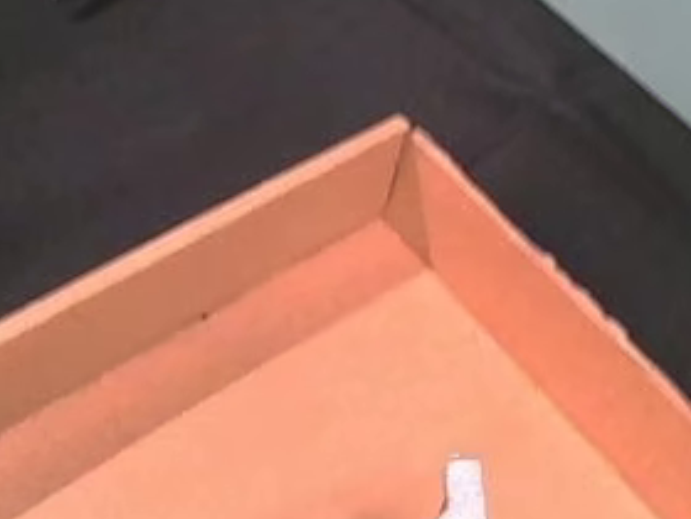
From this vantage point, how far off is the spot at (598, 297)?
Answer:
Around 30.1 centimeters.
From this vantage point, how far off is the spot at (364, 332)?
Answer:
Around 27.8 centimeters.
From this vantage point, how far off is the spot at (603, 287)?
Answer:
Around 30.3 centimeters.
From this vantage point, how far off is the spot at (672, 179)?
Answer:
Around 33.0 centimeters.
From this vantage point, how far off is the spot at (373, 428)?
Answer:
Around 26.2 centimeters.
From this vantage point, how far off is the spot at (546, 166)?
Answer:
Around 32.5 centimeters.
